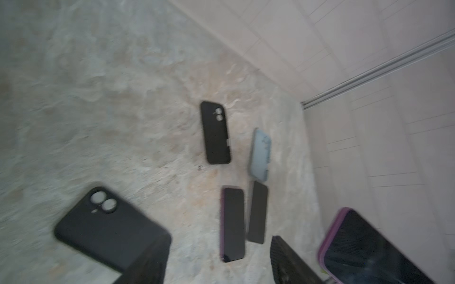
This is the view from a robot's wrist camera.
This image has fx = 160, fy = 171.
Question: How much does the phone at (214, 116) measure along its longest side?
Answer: Roughly 0.153 m.

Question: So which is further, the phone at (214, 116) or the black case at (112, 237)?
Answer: I think the phone.

